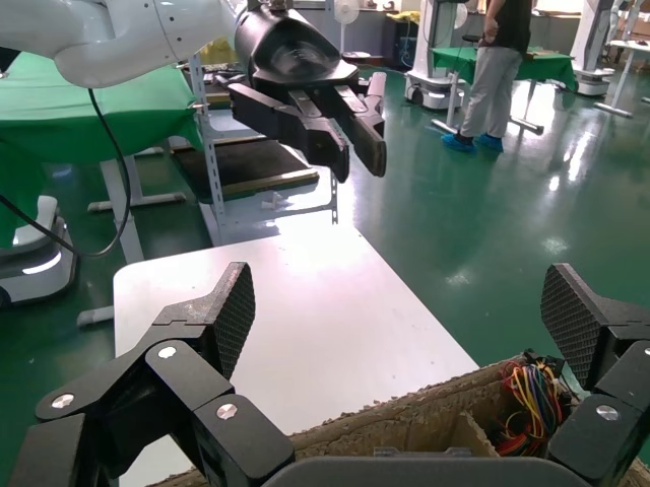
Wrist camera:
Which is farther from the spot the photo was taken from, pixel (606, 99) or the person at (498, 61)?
Pixel (606, 99) lies farther out.

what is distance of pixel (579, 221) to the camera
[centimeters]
Estimated at 254.7 cm.

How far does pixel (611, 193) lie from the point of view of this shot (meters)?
Maybe 2.853 m.

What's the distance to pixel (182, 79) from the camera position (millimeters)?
Somewhere near 1670 mm.

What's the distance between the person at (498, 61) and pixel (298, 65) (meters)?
~3.278 m

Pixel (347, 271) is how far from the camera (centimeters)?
The depth is 101.8 cm.

